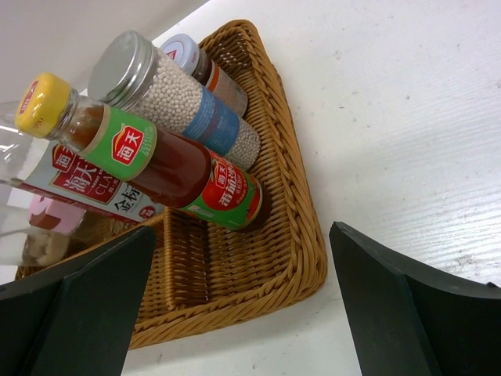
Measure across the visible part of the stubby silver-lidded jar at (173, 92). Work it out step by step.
Real size ≈ 14.7 cm
Edges: (100, 58), (255, 131)
Size in pixels = sqrt((255 - 100)^2 + (131 - 58)^2) = 171 px
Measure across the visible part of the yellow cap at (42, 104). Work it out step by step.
Real size ≈ 3.1 cm
Edges: (28, 133), (56, 76)
Size in pixels = sqrt((56 - 28)^2 + (133 - 76)^2) = 64 px
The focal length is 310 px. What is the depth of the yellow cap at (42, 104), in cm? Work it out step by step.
Depth = focal length * real size / size in pixels = 310 * 3.1 / 64 = 15.0 cm
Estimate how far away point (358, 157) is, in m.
0.259
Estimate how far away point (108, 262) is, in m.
0.102
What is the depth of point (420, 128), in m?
0.239
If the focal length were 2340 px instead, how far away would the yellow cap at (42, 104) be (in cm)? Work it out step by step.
Depth = focal length * real size / size in pixels = 2340 * 3.1 / 64 = 113.3 cm
